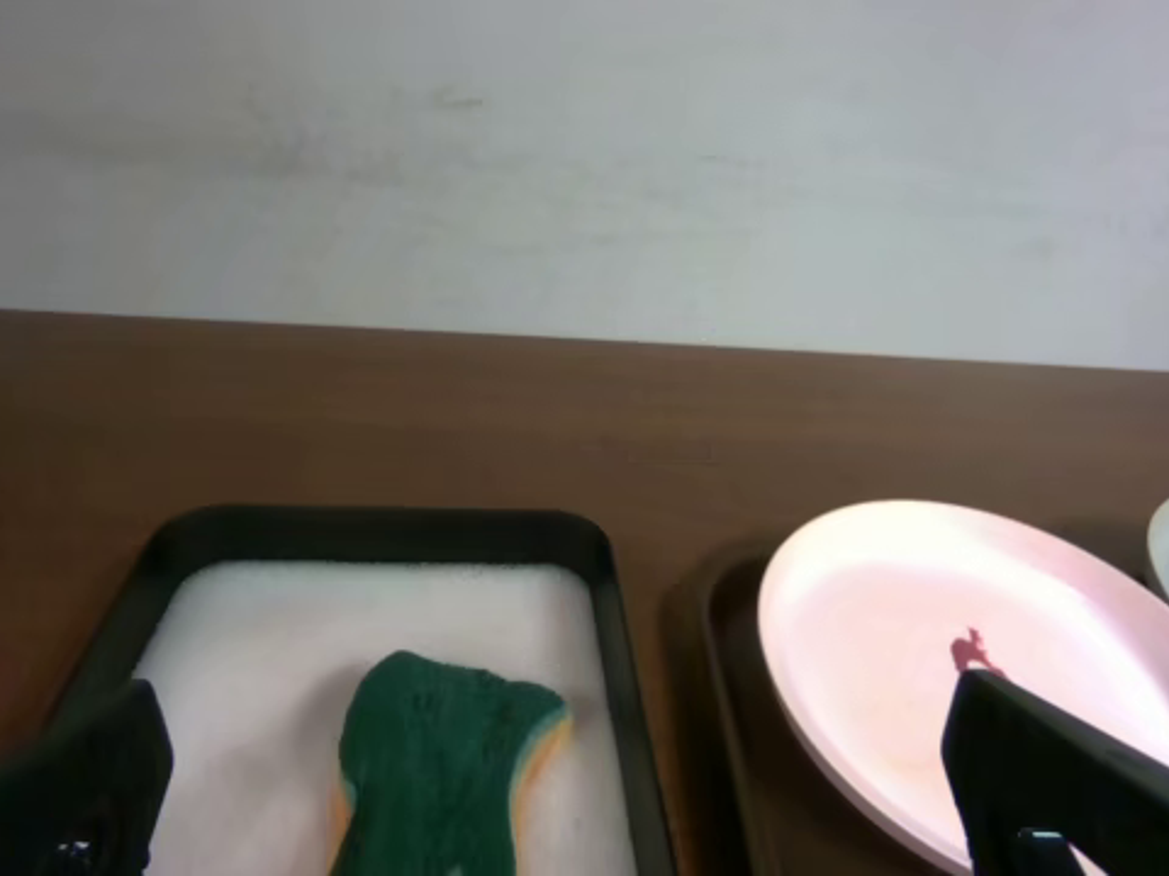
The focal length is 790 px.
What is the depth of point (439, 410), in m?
0.51
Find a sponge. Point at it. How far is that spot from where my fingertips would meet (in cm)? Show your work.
Where the fingertips would meet: at (554, 719), depth ≈ 9.5 cm
Sponge: at (454, 731), depth ≈ 25.4 cm
Ahead = object depth − fingertip depth = 25.4 − 9.5 = 15.9 cm
Right of the fingertips ≈ -3.4 cm
Down from the fingertips ≈ 6.0 cm
Total distance = √(ahead² + right² + down²) = √(15.9² + (-3.4)² + 6.0²) = 17.3 cm
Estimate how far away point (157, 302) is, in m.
0.60
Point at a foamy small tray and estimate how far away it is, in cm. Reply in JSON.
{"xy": [276, 594], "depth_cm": 33.6}
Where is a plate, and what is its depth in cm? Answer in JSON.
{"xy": [919, 592], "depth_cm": 35.7}
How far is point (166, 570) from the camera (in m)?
0.34
